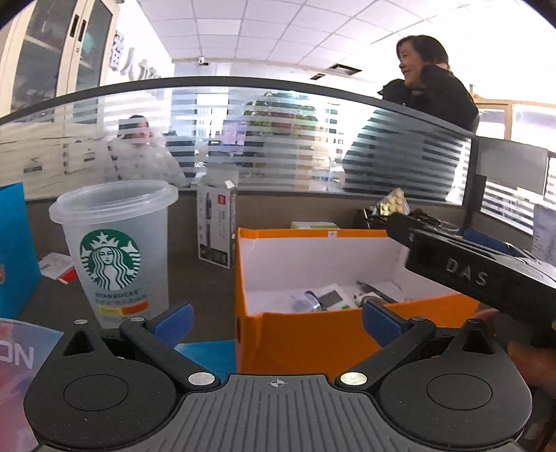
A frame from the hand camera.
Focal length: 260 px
Which of these is closer to the viewer: point (327, 19) or point (202, 145)? Reply in plain English. The nearer to the camera, of point (327, 19) and point (202, 145), is point (202, 145).
How far off is point (202, 145) from the table at (205, 288)? Reply in plain English. The distance separating the table at (205, 288) and point (202, 145) is roughly 0.26 meters.
how far between point (279, 206) and point (205, 28)
Reply in plain English. The actual distance between point (279, 206) and point (205, 28) is close to 3.53 meters.
Now determine: the table at (205, 288) or point (444, 79), which is farther from the camera? Reply in plain English. Between the table at (205, 288) and point (444, 79), the more distant from the lens is point (444, 79).
0.3 meters: is point (279, 206) farther than that from the camera? Reply YES or NO. YES
